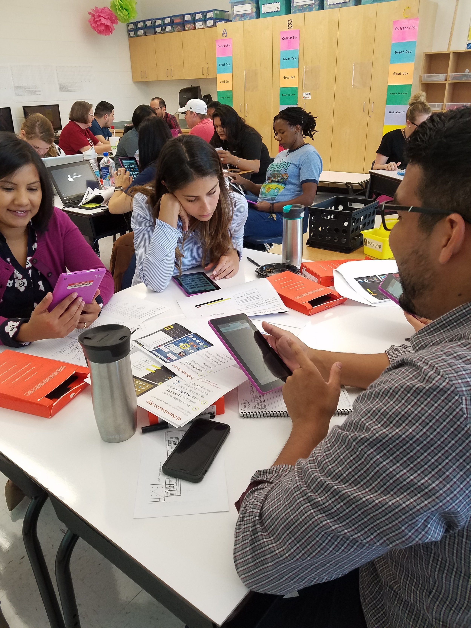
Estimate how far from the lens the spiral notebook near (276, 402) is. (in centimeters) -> ~112.7 cm
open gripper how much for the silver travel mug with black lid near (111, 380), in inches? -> ~2.7 in
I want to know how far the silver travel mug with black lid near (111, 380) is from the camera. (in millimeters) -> ~998 mm
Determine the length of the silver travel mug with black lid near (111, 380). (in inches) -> ~7.7 in
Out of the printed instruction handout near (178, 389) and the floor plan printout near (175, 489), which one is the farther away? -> the printed instruction handout
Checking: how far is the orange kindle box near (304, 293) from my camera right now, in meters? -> ~1.505 m
